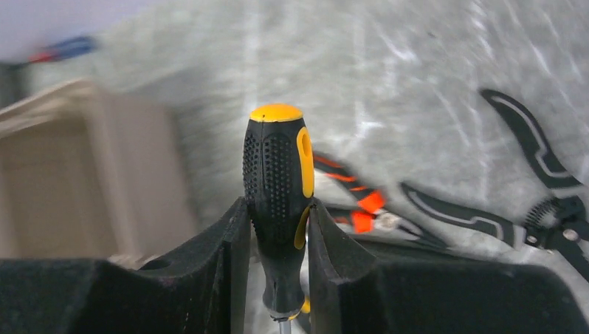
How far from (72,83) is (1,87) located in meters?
0.273

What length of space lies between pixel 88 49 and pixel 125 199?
0.258m

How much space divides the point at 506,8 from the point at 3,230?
48.5 cm

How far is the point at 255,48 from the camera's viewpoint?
0.328 metres

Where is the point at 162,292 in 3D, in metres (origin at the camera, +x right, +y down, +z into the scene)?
(-0.019, 0.018, 0.045)

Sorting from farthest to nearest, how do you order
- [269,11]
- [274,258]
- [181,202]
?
1. [181,202]
2. [269,11]
3. [274,258]

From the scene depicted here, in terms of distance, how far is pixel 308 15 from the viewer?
304mm

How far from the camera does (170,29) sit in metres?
0.364

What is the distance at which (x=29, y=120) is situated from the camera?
1.045 ft

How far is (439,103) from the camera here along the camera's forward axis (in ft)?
0.893

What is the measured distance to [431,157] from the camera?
0.916 feet

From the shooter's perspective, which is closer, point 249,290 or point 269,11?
point 269,11

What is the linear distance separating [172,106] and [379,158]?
0.800ft

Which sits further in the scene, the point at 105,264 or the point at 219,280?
the point at 219,280

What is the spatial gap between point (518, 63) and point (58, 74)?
541 mm

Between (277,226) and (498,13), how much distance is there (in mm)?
254

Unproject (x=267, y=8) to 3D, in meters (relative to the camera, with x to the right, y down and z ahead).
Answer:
(-0.027, -0.159, 0.318)

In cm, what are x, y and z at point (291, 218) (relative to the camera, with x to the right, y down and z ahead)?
(-0.1, 2.0, 12.6)

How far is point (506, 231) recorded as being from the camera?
256mm

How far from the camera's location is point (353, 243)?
0.091 m

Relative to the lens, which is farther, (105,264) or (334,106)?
(334,106)

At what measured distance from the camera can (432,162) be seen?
0.279 metres

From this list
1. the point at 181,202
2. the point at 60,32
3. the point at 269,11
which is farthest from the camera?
the point at 60,32
